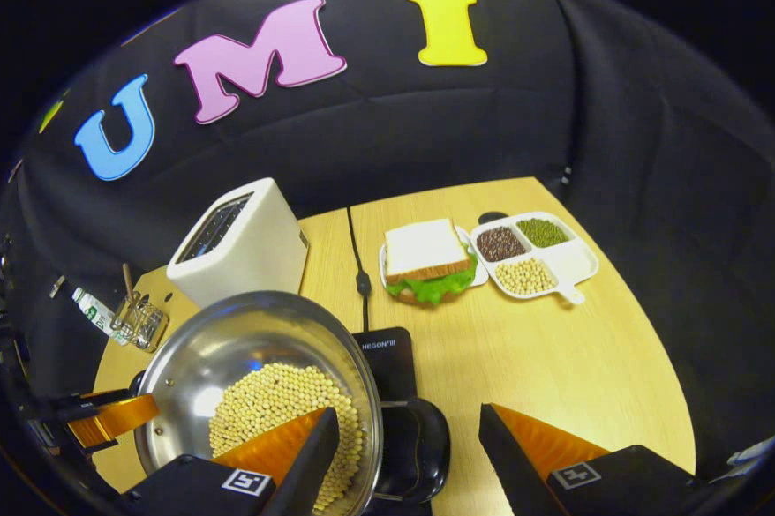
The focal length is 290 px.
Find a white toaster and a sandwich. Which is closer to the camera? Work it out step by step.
White toaster: at (244, 248), depth ≈ 29.1 cm
Sandwich: at (428, 261), depth ≈ 33.2 cm
Depths: 29.1 < 33.2
Answer: white toaster
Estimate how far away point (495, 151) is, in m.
0.633
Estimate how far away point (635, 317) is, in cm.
25.7
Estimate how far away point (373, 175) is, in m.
0.652
